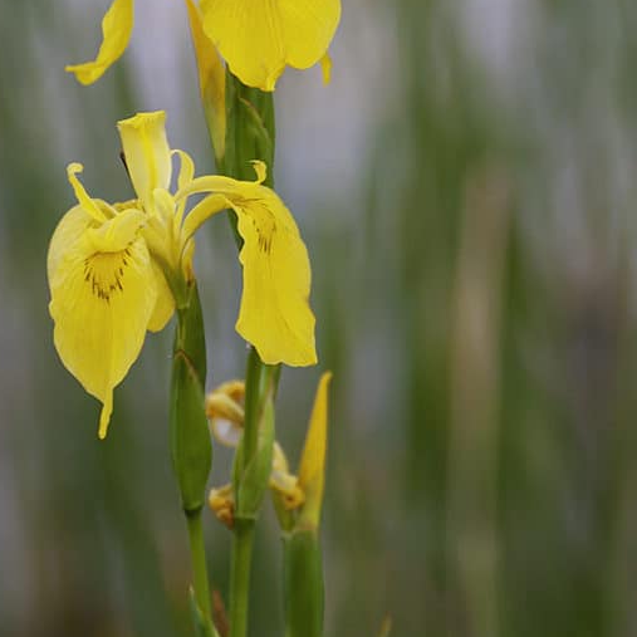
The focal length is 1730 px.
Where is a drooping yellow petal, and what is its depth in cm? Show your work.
Pixel: (101, 298)
Edges: (88, 210), (101, 436)
Apparent span = sqrt((101 - 88)^2 + (436 - 210)^2) = 226 px
Physical span: about 6.3 cm
Depth = focal length * physical span / apparent span = 1730 * 6.3 / 226 = 48.2 cm
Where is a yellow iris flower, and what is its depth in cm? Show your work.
Pixel: (156, 268)
Edges: (48, 278), (304, 248)
Apparent span = sqrt((304 - 48)^2 + (278 - 248)^2) = 258 px
Physical span: about 7.2 cm
Depth = focal length * physical span / apparent span = 1730 * 7.2 / 258 = 48.3 cm
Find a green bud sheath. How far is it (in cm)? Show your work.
Pixel: (189, 407)
Edges: (191, 287), (191, 510)
Apparent span = 510 - 287 = 223 px
Physical span: about 6.3 cm
Depth = focal length * physical span / apparent span = 1730 * 6.3 / 223 = 48.9 cm
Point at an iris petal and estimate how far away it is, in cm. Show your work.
Pixel: (264, 268)
Edges: (219, 175), (304, 366)
Apparent span = sqrt((304 - 219)^2 + (366 - 175)^2) = 209 px
Physical span: about 5.8 cm
Depth = focal length * physical span / apparent span = 1730 * 5.8 / 209 = 48.0 cm
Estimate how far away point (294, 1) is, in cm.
48.7
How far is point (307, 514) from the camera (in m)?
0.532
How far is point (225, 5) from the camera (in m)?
0.482
